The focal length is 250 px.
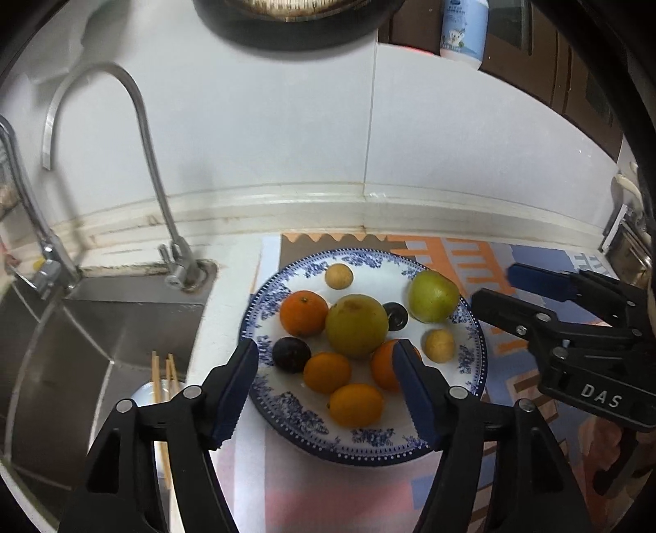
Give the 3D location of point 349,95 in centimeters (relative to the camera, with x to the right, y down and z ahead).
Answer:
(2.7, -20.2, 22.5)

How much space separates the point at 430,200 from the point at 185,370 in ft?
1.176

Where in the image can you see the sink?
[101, 327]

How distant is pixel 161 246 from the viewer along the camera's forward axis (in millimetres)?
210

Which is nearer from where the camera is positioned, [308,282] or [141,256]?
[308,282]

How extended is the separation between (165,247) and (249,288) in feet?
0.327

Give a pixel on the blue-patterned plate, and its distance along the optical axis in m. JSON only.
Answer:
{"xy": [470, 336], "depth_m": 0.202}

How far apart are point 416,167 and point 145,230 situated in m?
0.397

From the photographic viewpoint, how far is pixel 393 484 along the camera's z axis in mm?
125

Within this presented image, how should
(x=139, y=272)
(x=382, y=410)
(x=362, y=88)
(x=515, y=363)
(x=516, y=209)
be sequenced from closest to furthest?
(x=382, y=410) → (x=515, y=363) → (x=362, y=88) → (x=139, y=272) → (x=516, y=209)

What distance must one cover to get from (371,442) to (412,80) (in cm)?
34.8

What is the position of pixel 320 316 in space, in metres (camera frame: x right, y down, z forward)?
(-0.004, 0.030, 0.197)

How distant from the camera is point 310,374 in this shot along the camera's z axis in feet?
0.538

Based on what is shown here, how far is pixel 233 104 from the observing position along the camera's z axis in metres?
0.221

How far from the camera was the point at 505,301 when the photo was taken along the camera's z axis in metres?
0.106

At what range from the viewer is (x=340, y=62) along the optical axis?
19.6cm

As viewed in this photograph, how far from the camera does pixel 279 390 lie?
0.169m

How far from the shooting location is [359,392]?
0.152m

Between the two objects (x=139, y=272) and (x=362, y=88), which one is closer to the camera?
(x=362, y=88)
